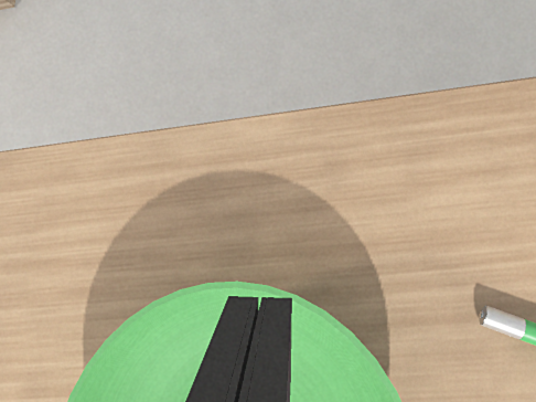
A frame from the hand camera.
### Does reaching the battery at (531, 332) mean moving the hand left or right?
The answer is right.

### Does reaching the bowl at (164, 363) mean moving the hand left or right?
The answer is left.

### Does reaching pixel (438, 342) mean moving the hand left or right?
The answer is right.

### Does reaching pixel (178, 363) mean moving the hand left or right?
The answer is left.

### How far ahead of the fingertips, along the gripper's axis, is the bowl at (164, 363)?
103 millimetres in the pointing direction.

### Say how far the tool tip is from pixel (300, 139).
Around 162 millimetres, I'd say.

